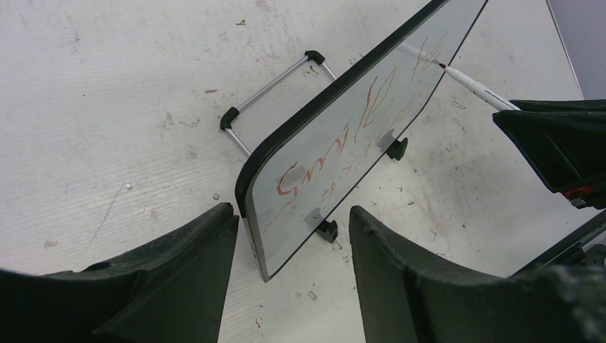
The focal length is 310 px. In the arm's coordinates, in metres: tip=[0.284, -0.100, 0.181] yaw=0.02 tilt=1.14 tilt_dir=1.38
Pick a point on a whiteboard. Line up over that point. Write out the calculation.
Whiteboard: pixel (308, 164)
Going straight down, the gripper lands at: (278, 213)
Gap right in the image: about 0.009 m
Gap up in the image: about 0.025 m
Image right, in the arm's axes = (cos(yaw), sin(yaw)) = (cos(0.02), sin(0.02)) = (1.000, 0.020)
Image up, in the arm's axes = (-sin(yaw), cos(yaw)) = (-0.020, 1.000)
Move = gap right * image right + gap up * image up = 0.009 * (1.000, 0.020) + 0.025 * (-0.020, 1.000) = (0.008, 0.025) m
New position = tip + move = (0.284, -0.100) + (0.008, 0.025) = (0.292, -0.075) m
Length of the move = sqrt(0.008^2 + 0.025^2) = 0.026 m
Lined up before the move (within 0.02 m)? 0.026 >= 0.02, so no
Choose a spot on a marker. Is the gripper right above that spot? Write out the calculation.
Marker: pixel (495, 100)
Going straight down, the gripper lands at: (278, 213)
Gap right in the image: about 0.204 m
Gap up in the image: about 0.109 m
Image right, in the arm's axes = (cos(yaw), sin(yaw)) = (cos(0.02), sin(0.02)) = (1.000, 0.020)
Image up, in the arm's axes = (-sin(yaw), cos(yaw)) = (-0.020, 1.000)
Move = gap right * image right + gap up * image up = 0.204 * (1.000, 0.020) + 0.109 * (-0.020, 1.000) = (0.202, 0.113) m
New position = tip + move = (0.284, -0.100) + (0.202, 0.113) = (0.486, 0.013) m
Length of the move = sqrt(0.202^2 + 0.113^2) = 0.231 m
Lined up (within 0.02 m)? 0.231 >= 0.02, so no
